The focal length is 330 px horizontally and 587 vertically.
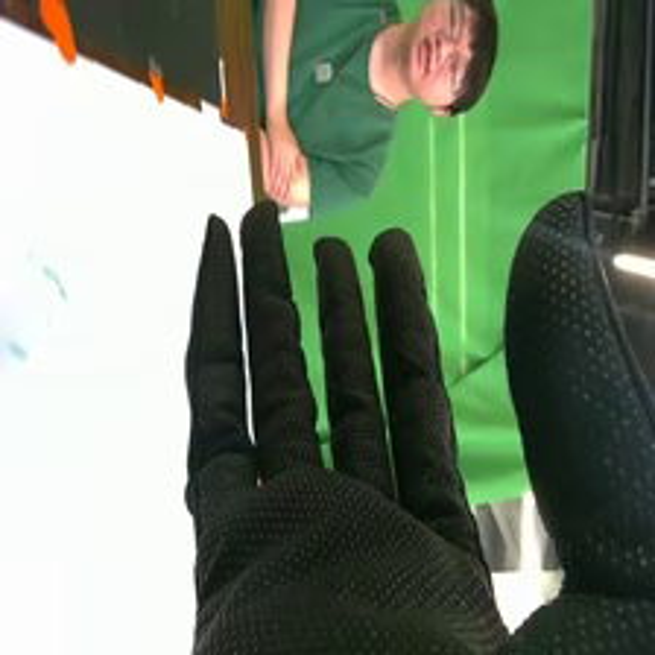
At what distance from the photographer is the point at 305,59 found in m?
0.854

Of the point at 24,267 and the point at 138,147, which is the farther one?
the point at 138,147

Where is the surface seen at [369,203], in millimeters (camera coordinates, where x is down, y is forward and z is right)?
(-283, 1362, 161)

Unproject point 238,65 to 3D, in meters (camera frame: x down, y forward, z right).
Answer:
(-0.188, 0.423, -0.119)

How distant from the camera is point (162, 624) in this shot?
24.0 cm

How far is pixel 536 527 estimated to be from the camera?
3.124 m

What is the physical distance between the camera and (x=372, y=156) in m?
0.909

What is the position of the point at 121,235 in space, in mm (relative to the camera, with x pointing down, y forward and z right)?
(-33, 216, -138)

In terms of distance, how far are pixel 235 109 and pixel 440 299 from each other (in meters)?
1.140

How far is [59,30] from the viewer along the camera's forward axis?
0.179m

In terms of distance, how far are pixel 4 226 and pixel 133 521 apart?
12.0cm

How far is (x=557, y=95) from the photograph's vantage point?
1282 mm

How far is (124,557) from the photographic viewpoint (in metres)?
0.208

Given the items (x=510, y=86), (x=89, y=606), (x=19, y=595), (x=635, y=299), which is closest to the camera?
(x=19, y=595)

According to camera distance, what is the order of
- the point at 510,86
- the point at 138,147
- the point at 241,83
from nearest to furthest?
the point at 138,147
the point at 241,83
the point at 510,86

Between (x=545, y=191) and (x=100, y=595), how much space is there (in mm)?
1550

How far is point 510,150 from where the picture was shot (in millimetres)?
1308

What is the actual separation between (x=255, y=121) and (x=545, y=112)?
4.227ft

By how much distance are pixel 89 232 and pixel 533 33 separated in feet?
5.046

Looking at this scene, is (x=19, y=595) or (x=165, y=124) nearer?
(x=19, y=595)

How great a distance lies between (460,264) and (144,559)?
1.333m

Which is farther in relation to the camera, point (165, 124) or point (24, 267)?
point (165, 124)

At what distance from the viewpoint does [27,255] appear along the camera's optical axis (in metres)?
0.158
